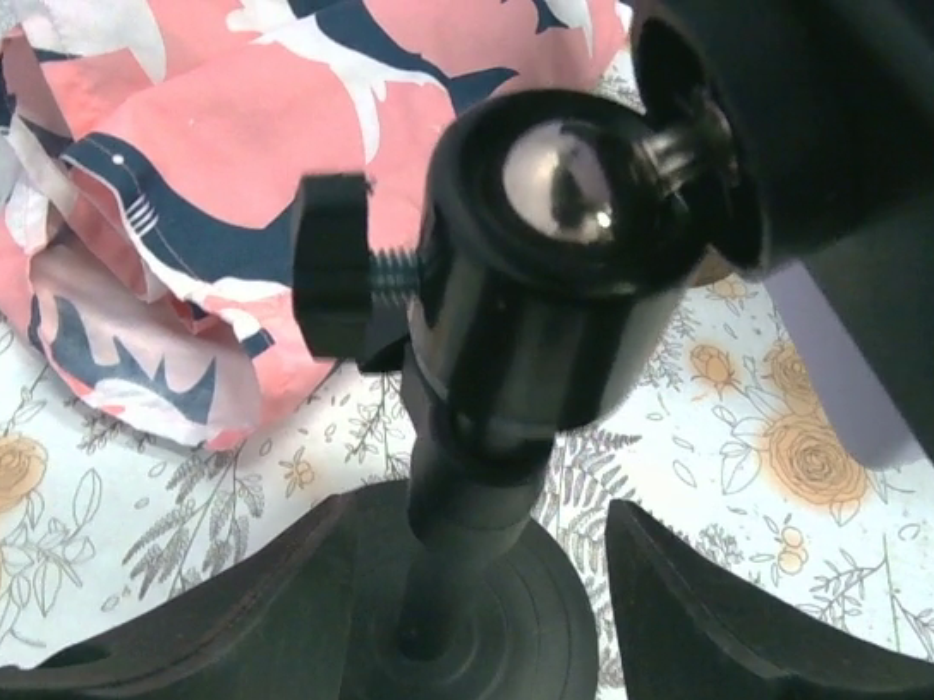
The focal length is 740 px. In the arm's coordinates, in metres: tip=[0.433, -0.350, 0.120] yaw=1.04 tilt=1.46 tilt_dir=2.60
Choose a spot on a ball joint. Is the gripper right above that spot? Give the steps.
Ball joint: pixel (564, 181)
Spot straight below the gripper: (485, 512)
Error right in the picture ≈ -0.001 m
Error up in the picture ≈ -0.004 m
Picture right, in the arm's axes = (cos(yaw), sin(yaw)) = (cos(1.04), sin(1.04)) = (0.506, 0.862)
Picture up, in the arm's axes = (-sin(yaw), cos(yaw)) = (-0.862, 0.506)
Move = error right · picture right + error up · picture up = -0.001 · (0.506, 0.862) + (-0.004) · (-0.862, 0.506) = (0.003, -0.003) m
Goal = tip + move = (0.433, -0.350) + (0.003, -0.003) = (0.436, -0.353) m
Distance to move = √(0.003² + (-0.003)²) = 0.004 m
Lined up (within 0.02 m)? 0.004 < 0.02, so yes
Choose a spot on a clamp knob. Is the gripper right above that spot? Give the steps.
Clamp knob: pixel (332, 258)
Spot straight below the gripper: (485, 512)
Error right in the picture ≈ -0.026 m
Error up in the picture ≈ -0.004 m
Picture right, in the arm's axes = (cos(yaw), sin(yaw)) = (cos(1.04), sin(1.04)) = (0.506, 0.862)
Picture up, in the arm's axes = (-sin(yaw), cos(yaw)) = (-0.862, 0.506)
Move = error right · picture right + error up · picture up = -0.026 · (0.506, 0.862) + (-0.004) · (-0.862, 0.506) = (-0.010, -0.024) m
Goal = tip + move = (0.433, -0.350) + (-0.010, -0.024) = (0.423, -0.374) m
Distance to move = √((-0.010)² + (-0.024)²) = 0.026 m
Lined up (within 0.02 m)? 0.026 ≥ 0.02, so no
